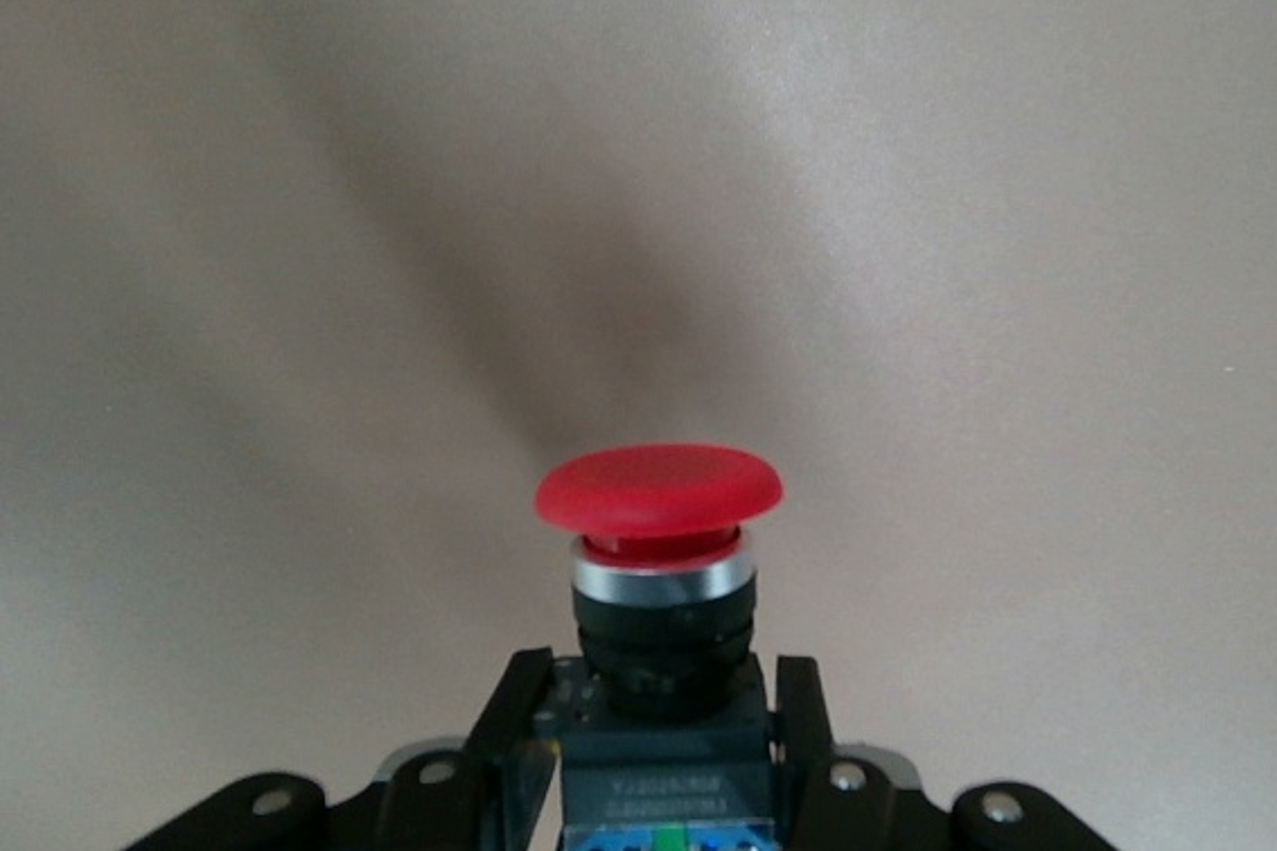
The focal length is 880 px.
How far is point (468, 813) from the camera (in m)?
0.109
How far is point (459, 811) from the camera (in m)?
0.109
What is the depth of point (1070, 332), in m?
0.283
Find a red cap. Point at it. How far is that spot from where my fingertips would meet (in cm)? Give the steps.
Where the fingertips would meet: at (670, 707), depth ≈ 16.4 cm
Red cap: at (659, 504), depth ≈ 13.1 cm
Forward = object depth − fingertip depth = 13.1 − 16.4 = -3.3 cm
Right of the fingertips ≈ 0.1 cm
Down from the fingertips ≈ -4.3 cm
Total distance = √(forward² + right² + down²) = √((-3.3)² + 0.1² + (-4.3)²) = 5.4 cm
